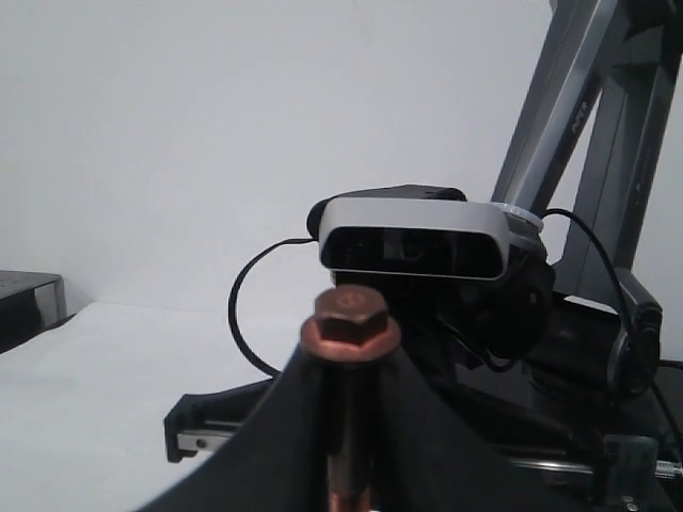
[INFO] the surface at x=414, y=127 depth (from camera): 75.9cm
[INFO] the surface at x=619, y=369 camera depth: 37.6cm
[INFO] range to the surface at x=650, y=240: 74.3cm
